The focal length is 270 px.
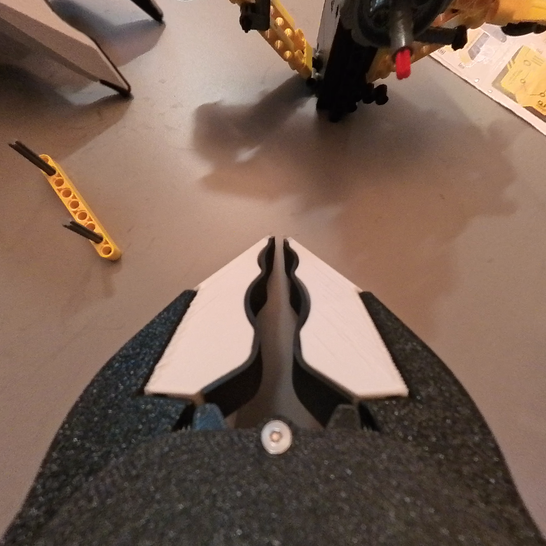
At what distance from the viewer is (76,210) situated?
0.146m

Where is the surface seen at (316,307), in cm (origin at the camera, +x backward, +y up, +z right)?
(-8.9, -1.1, 1.5)

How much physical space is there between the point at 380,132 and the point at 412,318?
0.404 ft

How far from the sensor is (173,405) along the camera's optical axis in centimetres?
6.3

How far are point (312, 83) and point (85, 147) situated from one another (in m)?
0.148

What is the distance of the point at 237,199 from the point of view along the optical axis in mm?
160

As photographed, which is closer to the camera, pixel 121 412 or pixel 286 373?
pixel 121 412

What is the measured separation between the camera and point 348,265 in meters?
0.155

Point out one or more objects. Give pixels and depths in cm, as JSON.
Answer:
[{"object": "small red pin", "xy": [402, 65], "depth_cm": 8.3}]

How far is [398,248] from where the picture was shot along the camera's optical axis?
0.520 ft

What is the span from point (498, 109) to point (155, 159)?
23.8 cm

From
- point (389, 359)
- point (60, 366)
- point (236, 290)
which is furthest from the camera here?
point (60, 366)

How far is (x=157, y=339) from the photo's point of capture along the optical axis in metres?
0.079

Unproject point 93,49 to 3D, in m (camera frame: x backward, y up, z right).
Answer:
(-0.148, 0.123, -0.098)

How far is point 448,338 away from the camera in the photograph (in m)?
0.148

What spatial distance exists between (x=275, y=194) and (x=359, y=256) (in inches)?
2.47

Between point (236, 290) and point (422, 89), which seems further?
point (422, 89)

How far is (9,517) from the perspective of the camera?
12.3 cm
